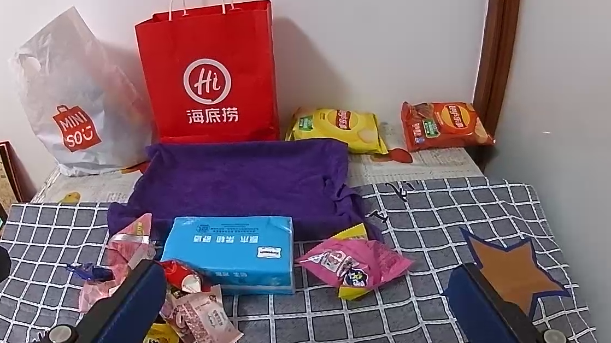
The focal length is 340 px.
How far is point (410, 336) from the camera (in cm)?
33.1
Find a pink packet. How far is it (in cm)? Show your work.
Pixel: (353, 264)
Edge pixels: (352, 287), (356, 238)
Span in the image = sqrt((356 - 352)**2 + (287 - 238)**2) = 49 px
Actual span ~ 5.7 cm
Depth = focal length * actual span / span in the image = 340 * 5.7 / 49 = 39.6 cm
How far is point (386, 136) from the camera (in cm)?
69.8
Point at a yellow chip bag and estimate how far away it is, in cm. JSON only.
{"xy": [339, 127], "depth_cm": 64.3}
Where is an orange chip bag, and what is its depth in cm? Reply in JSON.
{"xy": [446, 124], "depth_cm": 65.8}
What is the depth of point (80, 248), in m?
0.43
